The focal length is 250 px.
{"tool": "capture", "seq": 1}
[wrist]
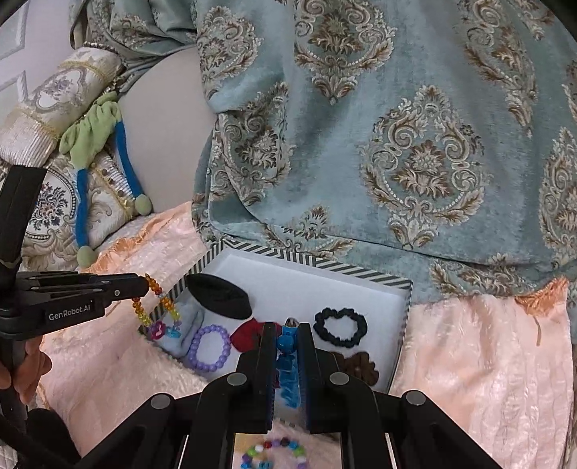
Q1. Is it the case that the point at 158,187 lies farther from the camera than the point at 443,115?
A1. yes

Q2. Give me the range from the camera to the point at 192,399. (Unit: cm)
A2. 6

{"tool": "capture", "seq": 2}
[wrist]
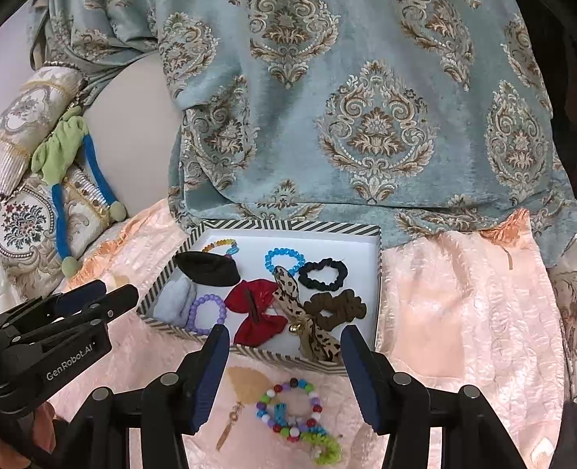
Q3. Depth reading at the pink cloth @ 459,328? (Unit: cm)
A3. 24

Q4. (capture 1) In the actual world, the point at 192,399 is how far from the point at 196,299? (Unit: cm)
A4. 30

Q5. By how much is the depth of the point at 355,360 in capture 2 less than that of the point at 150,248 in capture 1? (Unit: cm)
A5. 41

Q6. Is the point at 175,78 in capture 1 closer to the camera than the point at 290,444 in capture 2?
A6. no

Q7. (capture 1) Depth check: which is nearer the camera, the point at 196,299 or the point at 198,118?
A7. point at 196,299

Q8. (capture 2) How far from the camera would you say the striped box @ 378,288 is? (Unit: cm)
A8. 29

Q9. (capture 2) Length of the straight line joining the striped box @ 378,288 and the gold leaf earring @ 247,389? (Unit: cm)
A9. 20

